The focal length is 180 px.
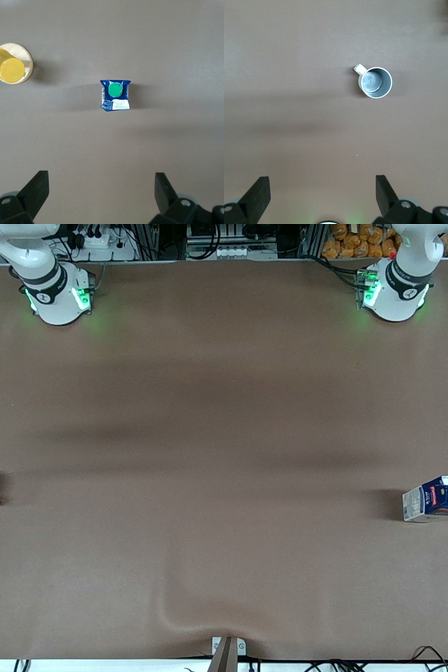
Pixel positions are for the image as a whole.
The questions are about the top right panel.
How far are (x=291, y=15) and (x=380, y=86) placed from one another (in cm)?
33.7

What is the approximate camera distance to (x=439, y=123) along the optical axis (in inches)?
23.43

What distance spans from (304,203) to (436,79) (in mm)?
630

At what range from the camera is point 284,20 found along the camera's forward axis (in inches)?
20.88

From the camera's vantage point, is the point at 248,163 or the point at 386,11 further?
the point at 248,163

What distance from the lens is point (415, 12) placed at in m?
0.522

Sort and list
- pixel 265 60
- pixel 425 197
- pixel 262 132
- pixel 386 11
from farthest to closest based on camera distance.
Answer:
pixel 425 197
pixel 262 132
pixel 265 60
pixel 386 11

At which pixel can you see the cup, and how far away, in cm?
(375, 82), 54.9 cm

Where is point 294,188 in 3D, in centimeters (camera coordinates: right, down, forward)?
(-15.3, 27.9, 65.6)

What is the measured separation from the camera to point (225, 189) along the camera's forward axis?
25.97 inches

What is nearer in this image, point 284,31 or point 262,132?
point 284,31

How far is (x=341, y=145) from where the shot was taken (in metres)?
0.616

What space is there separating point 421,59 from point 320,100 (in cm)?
33.7

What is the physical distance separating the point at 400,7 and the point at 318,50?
0.267m

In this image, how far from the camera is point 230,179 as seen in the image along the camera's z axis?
2.133 feet

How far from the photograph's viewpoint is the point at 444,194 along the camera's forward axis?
25.80 inches

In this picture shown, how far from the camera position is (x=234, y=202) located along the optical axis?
67.1cm

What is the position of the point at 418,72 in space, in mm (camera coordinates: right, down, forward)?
(257, -123, 560)
